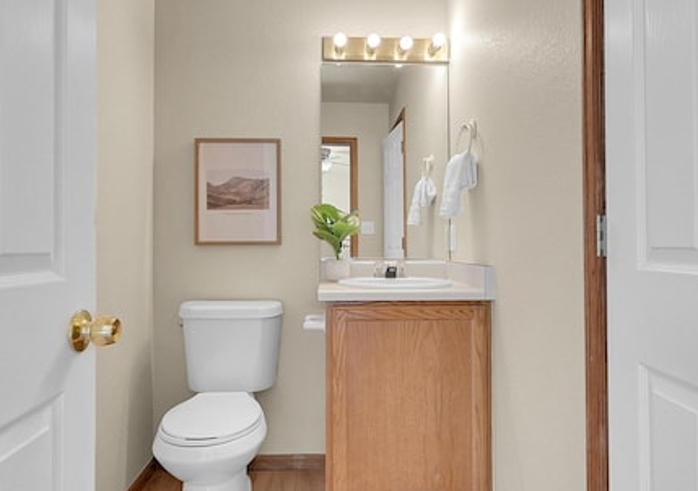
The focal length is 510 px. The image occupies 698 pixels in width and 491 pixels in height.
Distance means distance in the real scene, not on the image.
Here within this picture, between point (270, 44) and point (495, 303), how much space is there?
1.68 meters

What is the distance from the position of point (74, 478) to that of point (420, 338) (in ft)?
4.44

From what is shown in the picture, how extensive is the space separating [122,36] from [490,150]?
1.58 metres

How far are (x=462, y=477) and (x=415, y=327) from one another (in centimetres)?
59

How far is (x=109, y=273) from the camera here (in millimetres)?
1984

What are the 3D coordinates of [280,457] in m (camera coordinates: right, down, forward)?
(-0.34, 1.06, 2.49)

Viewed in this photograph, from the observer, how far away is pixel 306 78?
258 centimetres

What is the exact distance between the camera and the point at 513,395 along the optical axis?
5.57ft

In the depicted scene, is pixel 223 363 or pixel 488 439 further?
pixel 223 363

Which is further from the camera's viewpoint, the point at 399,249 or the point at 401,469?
the point at 399,249

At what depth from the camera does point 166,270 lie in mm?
2499

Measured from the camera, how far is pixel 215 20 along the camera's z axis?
101 inches

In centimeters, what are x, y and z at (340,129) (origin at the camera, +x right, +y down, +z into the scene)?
(-4, -59, 260)

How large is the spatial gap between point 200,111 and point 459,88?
127 centimetres

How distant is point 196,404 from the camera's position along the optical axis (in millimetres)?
1985

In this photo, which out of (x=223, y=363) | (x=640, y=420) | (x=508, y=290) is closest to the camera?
(x=640, y=420)

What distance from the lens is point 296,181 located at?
2575 millimetres

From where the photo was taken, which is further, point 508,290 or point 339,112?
point 339,112

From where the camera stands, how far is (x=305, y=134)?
258 centimetres

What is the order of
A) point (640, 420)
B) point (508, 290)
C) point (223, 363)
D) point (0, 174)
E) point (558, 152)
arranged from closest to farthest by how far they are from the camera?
point (0, 174), point (640, 420), point (558, 152), point (508, 290), point (223, 363)

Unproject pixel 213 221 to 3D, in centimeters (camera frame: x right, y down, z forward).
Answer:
(-68, -12, 253)

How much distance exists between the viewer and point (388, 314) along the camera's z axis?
1907 mm

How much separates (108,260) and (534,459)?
167cm
